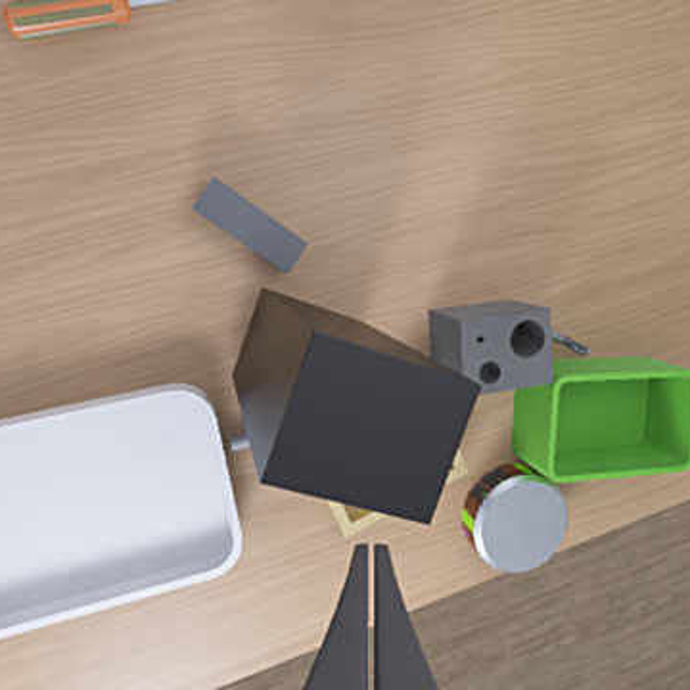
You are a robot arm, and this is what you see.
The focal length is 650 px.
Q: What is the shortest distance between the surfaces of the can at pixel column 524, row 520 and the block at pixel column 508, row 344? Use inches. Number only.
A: 3.3
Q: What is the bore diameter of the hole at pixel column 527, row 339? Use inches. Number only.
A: 1.1
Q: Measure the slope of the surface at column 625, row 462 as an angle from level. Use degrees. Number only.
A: 88
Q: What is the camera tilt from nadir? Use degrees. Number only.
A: 16
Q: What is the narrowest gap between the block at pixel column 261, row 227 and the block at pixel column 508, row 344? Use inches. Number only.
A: 4.4
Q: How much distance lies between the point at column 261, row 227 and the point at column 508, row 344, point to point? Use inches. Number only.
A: 7.5
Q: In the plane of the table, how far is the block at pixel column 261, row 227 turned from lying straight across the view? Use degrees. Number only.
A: 35
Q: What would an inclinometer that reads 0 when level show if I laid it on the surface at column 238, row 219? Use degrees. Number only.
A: 0
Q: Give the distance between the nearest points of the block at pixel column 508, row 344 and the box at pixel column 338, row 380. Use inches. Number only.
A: 2.1
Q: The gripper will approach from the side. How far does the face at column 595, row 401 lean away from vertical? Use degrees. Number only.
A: 90
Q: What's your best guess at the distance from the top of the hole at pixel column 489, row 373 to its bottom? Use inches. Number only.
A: 0.7
